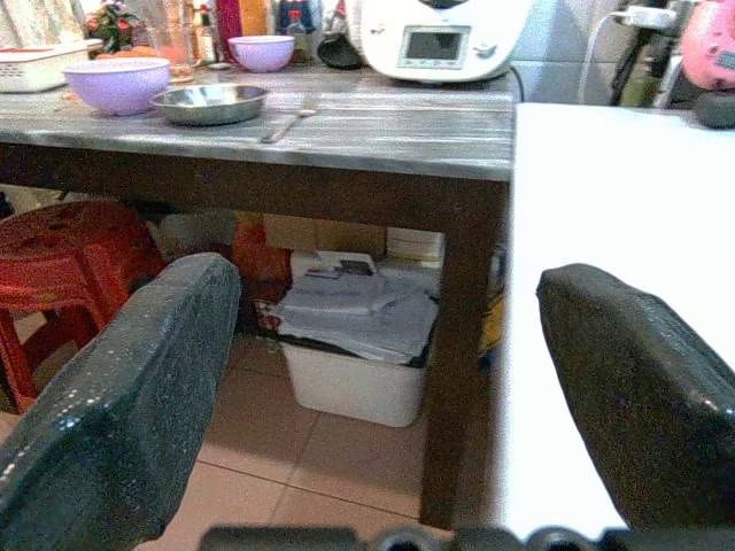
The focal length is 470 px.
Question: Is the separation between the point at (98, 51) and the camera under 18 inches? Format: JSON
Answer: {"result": false}

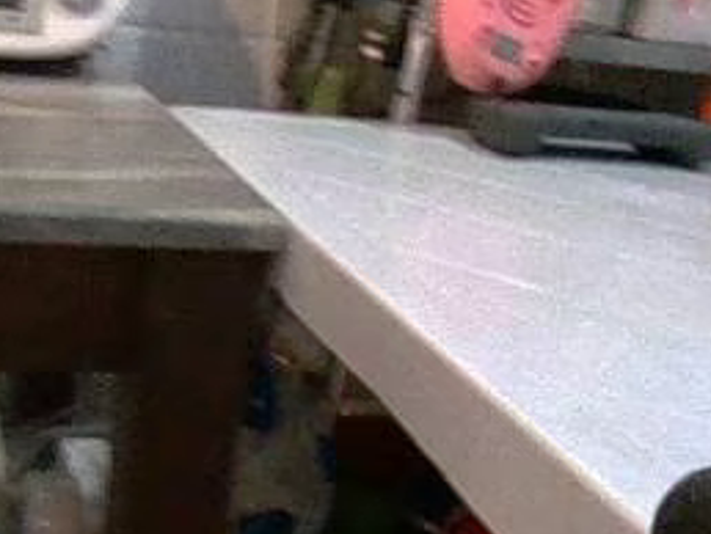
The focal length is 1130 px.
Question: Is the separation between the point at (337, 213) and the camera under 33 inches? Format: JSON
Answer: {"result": true}

